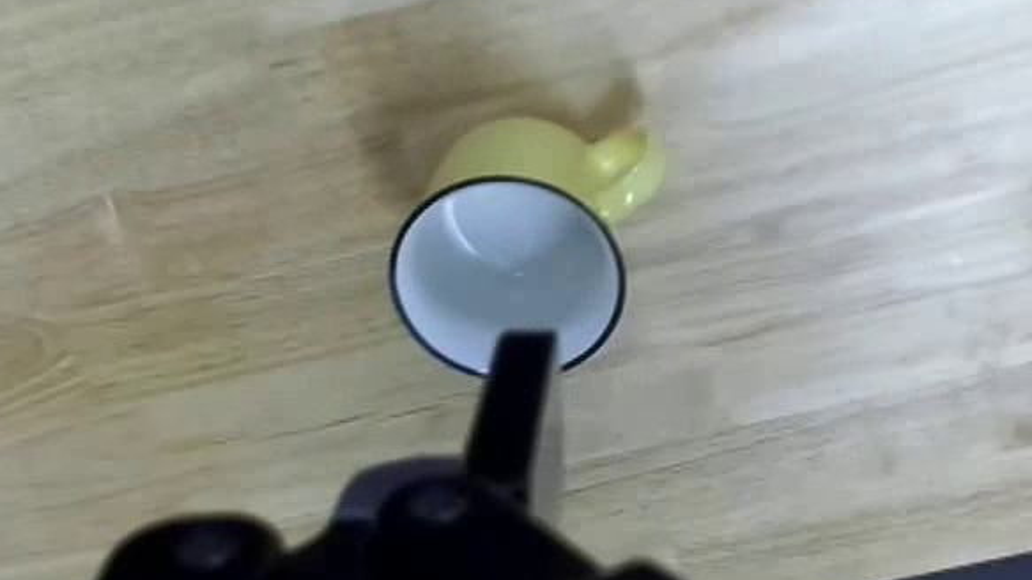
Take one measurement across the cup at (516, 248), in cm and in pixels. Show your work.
True size ~ 11.2 cm
Edge pixels: (479, 374), (553, 125)
Size in the image = sqrt((553 - 479)**2 + (374 - 125)**2) = 260 px
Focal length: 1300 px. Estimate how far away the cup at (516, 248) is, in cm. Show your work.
Distance = focal length * true size / size in the image = 1300 * 11.2 / 260 = 56.0 cm
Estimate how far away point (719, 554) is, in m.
0.706
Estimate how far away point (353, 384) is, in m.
0.653
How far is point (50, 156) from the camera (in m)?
0.595
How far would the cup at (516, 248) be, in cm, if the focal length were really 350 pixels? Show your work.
Distance = focal length * true size / size in the image = 350 * 11.2 / 260 = 15.1 cm
